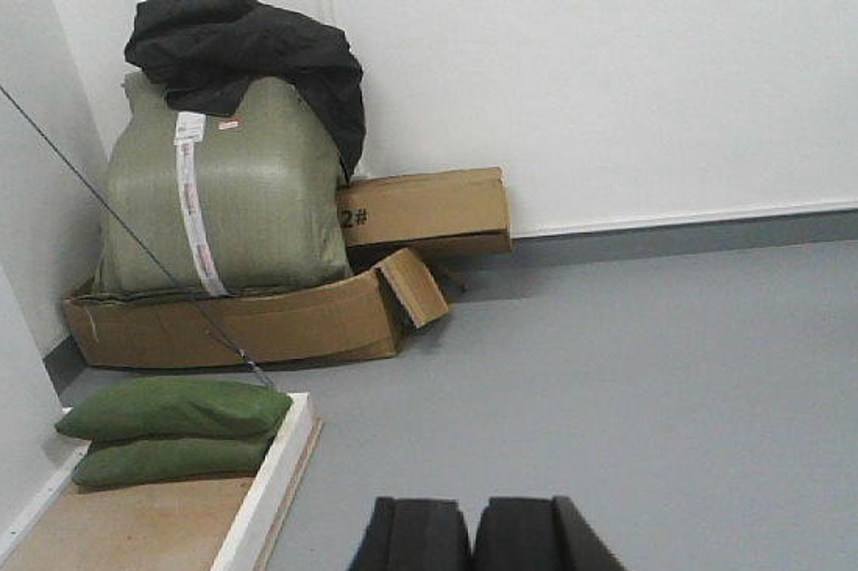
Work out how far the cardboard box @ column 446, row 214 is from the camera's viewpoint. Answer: 2.17 meters
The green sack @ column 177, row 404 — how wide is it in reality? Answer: 0.13 meters
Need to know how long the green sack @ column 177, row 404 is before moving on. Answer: 0.46 meters
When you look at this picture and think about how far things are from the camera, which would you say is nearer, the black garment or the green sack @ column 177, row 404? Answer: The green sack
